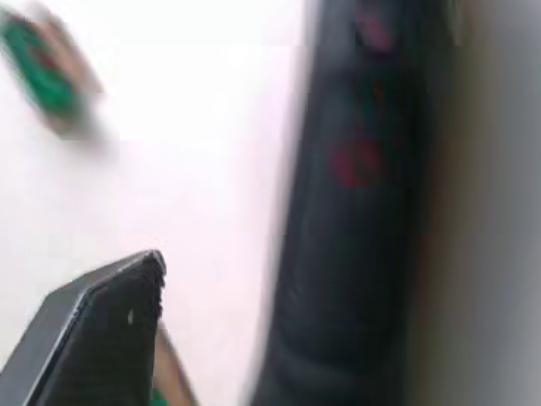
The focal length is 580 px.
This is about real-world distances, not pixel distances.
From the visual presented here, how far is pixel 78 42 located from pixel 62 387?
0.187 meters

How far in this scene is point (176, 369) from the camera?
18.7 cm

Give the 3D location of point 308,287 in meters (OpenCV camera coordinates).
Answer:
(0.008, 0.018, 0.120)

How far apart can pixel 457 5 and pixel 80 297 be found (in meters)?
0.099

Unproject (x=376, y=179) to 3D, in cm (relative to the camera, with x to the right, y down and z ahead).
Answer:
(2.2, -0.5, 11.7)

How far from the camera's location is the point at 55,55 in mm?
232

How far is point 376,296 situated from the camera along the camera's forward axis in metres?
0.117

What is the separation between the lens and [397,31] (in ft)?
0.383

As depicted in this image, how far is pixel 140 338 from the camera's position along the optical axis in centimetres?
9.3

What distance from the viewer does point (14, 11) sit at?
9.92 inches

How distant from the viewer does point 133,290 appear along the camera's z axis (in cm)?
9.3

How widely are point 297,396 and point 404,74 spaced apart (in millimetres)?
71

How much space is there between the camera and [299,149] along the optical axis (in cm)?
12.6

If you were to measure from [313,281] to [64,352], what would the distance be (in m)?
0.059

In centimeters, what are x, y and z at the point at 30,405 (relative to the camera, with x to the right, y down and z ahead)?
(-2.6, 2.2, 6.4)

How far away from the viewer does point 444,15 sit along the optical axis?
0.400 feet
